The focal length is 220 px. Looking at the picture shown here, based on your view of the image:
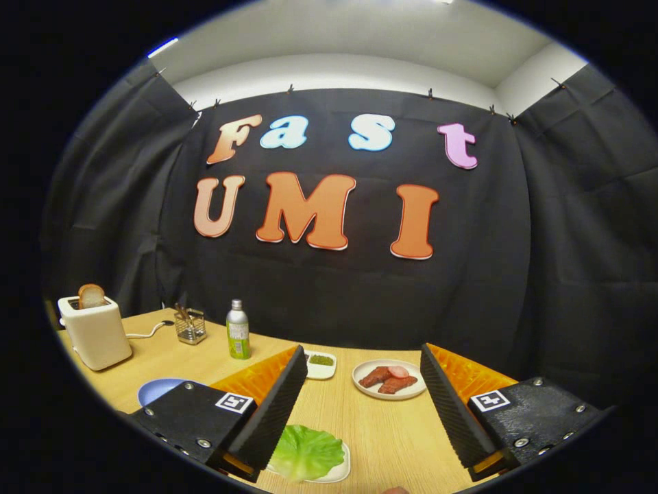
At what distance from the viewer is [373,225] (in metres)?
0.804

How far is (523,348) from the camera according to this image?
55.9 centimetres

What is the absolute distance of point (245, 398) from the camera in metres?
0.067

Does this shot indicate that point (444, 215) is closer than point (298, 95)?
Yes

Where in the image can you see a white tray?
(340, 472)

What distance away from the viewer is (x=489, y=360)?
2.155ft

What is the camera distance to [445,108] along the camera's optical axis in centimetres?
80.7

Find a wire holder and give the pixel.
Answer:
(190, 326)

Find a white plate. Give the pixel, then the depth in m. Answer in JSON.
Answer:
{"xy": [364, 374], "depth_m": 0.476}

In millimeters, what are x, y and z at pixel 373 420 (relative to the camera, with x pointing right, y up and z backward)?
(64, -372, -295)

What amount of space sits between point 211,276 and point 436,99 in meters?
1.487

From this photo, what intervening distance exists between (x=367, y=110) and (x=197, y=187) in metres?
0.947

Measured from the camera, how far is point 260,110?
0.974 metres

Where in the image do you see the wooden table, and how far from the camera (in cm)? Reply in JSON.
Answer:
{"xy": [359, 418], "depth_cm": 30.2}

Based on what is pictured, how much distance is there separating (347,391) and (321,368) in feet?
0.367

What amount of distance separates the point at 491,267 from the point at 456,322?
28.4 centimetres

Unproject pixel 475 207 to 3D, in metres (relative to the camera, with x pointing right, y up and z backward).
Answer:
(0.575, 0.190, -0.750)

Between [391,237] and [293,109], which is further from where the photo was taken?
[293,109]

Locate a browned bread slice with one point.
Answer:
(91,296)

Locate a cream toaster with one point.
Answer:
[96, 332]

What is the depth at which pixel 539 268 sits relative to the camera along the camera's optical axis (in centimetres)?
59.6

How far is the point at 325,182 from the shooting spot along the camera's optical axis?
84.7cm
